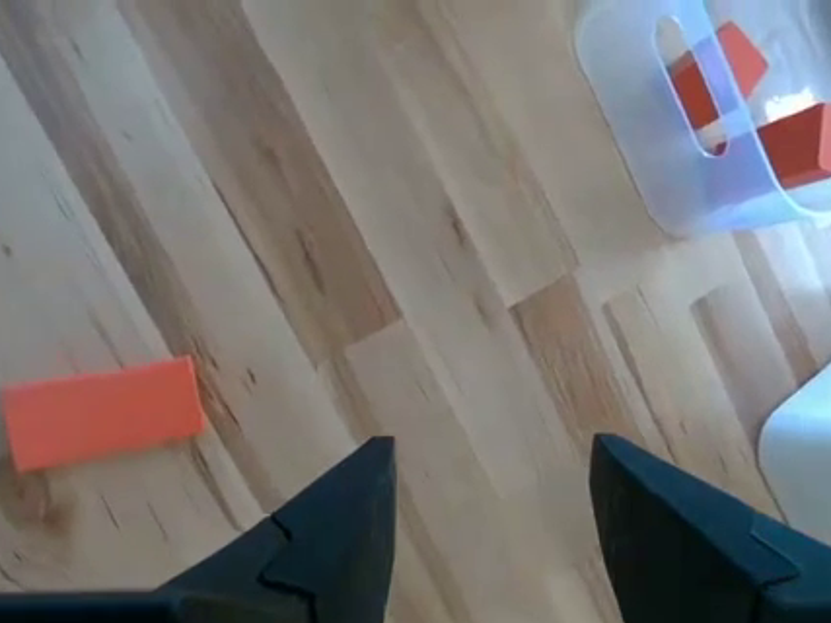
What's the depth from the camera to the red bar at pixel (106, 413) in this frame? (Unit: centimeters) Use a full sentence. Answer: The red bar at pixel (106, 413) is at a depth of 21.8 centimeters.
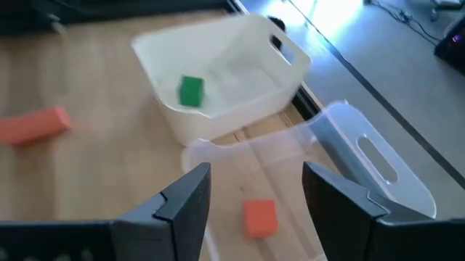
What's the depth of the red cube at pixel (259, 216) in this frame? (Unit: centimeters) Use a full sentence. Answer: The red cube at pixel (259, 216) is at a depth of 23.0 centimeters.
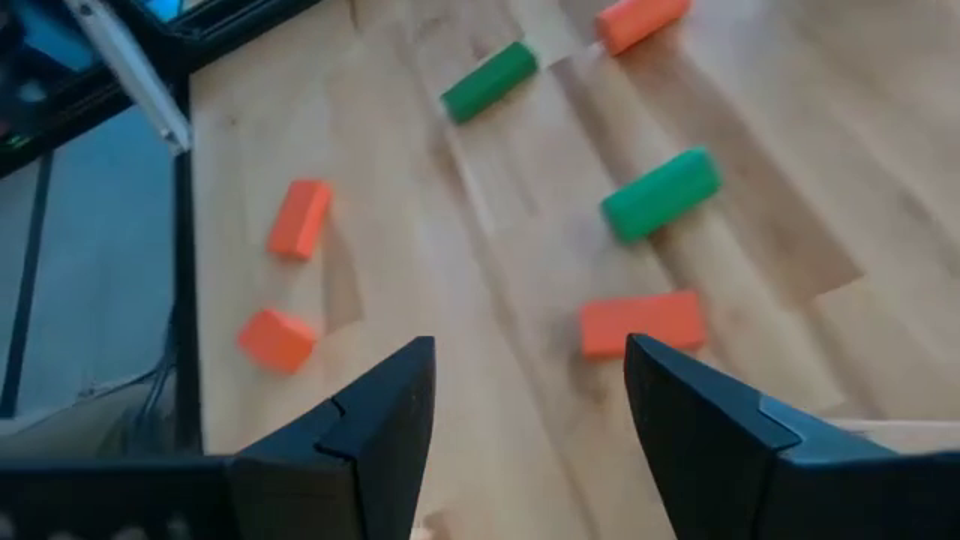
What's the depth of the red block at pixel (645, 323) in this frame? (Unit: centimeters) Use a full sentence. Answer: The red block at pixel (645, 323) is at a depth of 25.6 centimeters.
